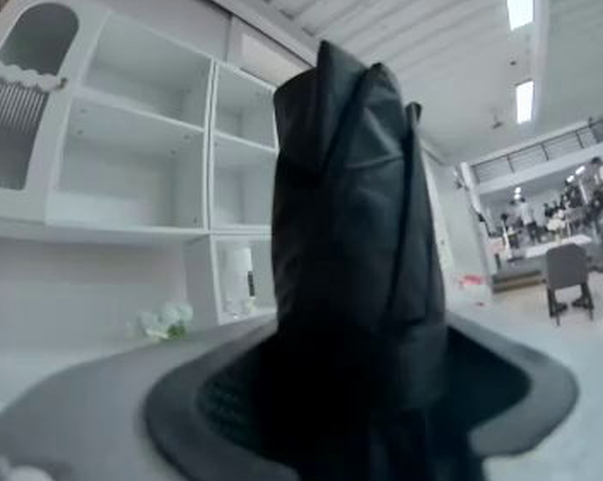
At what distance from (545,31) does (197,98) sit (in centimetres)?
270.3

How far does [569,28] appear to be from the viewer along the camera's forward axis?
3.556ft

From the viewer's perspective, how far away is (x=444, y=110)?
2707 mm

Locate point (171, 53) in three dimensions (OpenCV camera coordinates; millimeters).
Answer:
(-482, -614, 722)

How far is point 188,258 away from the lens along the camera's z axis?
2.761 ft

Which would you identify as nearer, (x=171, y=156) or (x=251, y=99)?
(x=171, y=156)

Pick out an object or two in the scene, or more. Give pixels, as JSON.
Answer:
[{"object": "umbrella", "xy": [361, 299]}]

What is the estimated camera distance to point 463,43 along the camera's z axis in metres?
1.571

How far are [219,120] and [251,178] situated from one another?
0.316 metres

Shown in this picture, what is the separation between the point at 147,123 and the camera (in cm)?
66.3

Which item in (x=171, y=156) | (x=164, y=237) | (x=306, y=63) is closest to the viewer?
(x=164, y=237)

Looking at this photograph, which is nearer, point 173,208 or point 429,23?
point 173,208

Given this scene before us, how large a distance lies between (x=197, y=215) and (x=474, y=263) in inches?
139.23

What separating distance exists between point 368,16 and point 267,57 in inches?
32.25

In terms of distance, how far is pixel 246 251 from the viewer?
1.086 meters

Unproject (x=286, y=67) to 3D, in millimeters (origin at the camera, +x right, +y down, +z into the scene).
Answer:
(-157, -1258, 1638)

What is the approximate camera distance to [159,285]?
863 millimetres

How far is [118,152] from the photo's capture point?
0.772m
